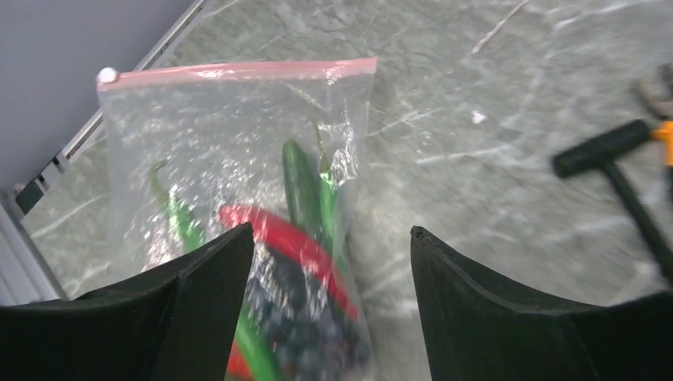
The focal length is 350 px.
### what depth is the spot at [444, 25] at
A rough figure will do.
Roughly 34 cm.

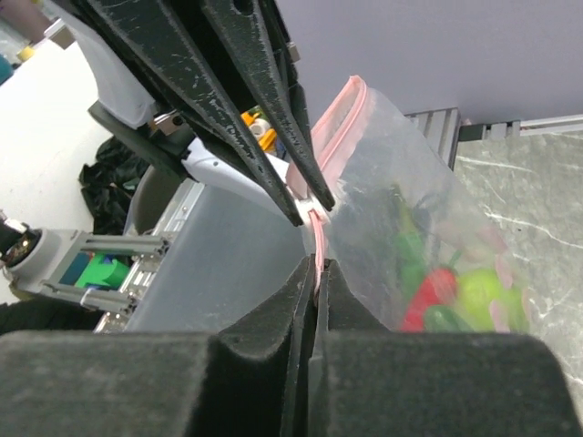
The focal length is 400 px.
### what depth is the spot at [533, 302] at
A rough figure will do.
Roughly 39 cm.

